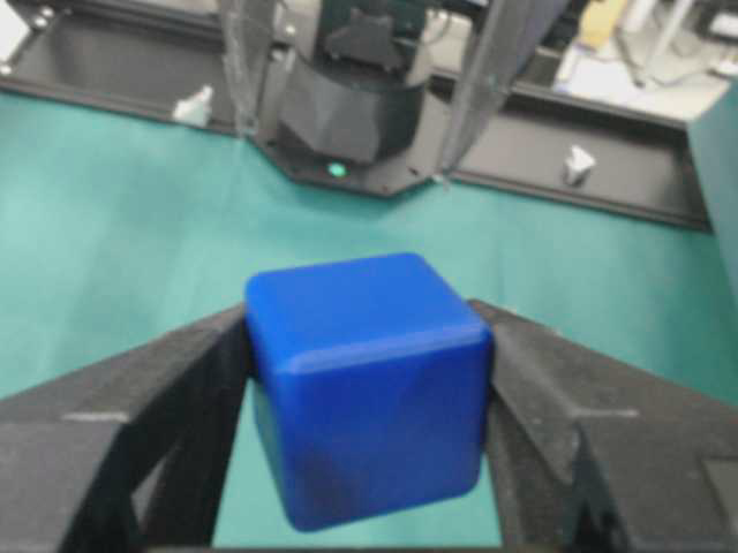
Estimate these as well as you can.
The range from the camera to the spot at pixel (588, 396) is 0.098 m.
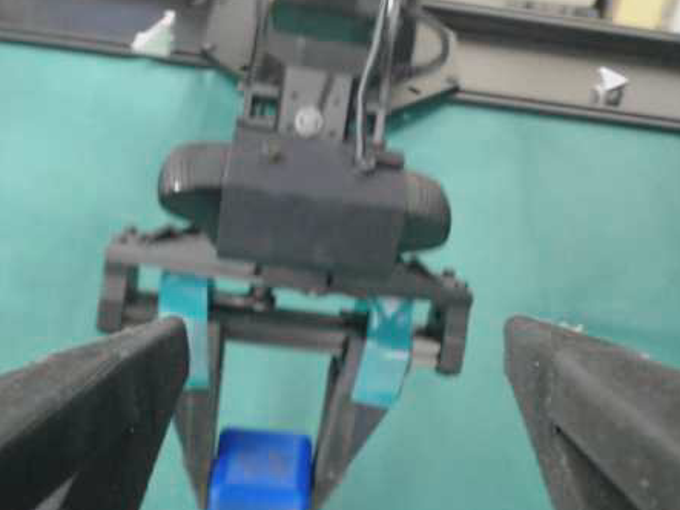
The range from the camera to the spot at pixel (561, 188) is 0.685 m.
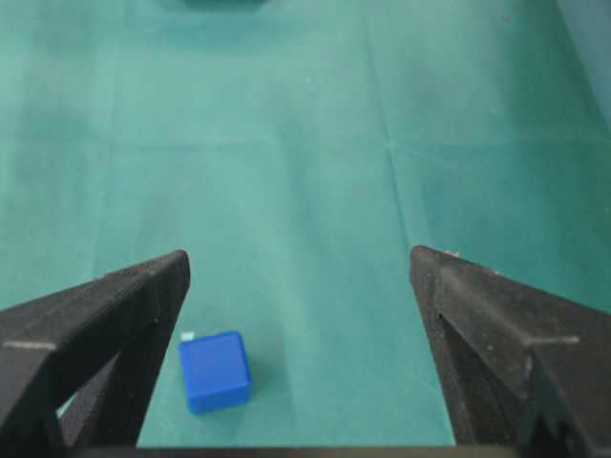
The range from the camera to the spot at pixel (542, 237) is 0.505 m.
